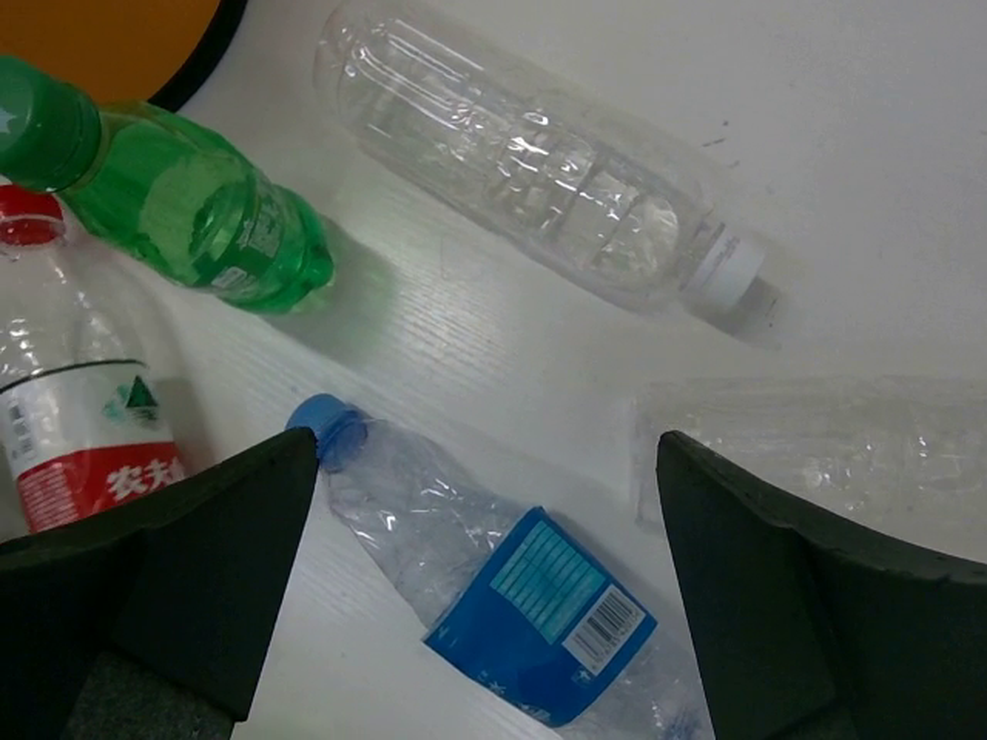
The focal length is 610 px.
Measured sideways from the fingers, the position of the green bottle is 10.7 cm to the left.
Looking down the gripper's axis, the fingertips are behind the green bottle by 8.4 cm.
